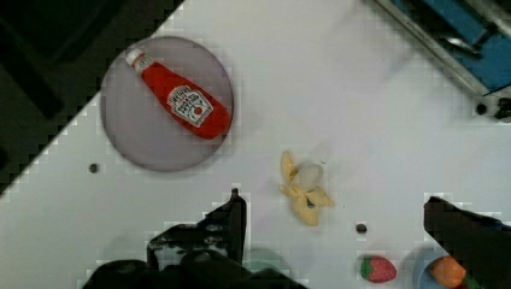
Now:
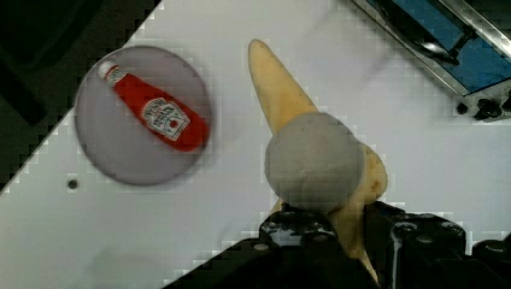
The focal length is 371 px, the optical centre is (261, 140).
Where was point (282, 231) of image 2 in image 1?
on the gripper
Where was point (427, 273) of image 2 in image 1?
on the gripper
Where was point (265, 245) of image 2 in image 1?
on the gripper
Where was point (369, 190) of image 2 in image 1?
moved
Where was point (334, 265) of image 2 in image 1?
on the gripper
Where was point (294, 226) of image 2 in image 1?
on the gripper
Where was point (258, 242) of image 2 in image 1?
on the gripper
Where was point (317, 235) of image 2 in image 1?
on the gripper
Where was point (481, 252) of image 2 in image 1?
on the gripper
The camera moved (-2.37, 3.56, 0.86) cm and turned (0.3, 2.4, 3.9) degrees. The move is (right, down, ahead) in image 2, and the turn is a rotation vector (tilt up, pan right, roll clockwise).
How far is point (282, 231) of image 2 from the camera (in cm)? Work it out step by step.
In image 1: it moves with the camera, so can't triangulate
Depth ≈ 11.8 cm
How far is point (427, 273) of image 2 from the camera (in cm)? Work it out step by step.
In image 1: it moves with the camera, so can't triangulate
Depth ≈ 10.6 cm
